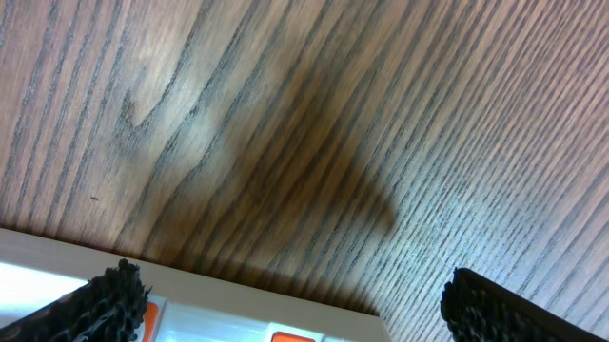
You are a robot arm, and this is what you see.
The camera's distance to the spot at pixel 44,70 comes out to 4 in.
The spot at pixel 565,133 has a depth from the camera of 4 in.
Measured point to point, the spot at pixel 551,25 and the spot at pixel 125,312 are 6 in apart.
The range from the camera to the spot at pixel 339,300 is 5 in.
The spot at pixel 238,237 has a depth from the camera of 5 in.
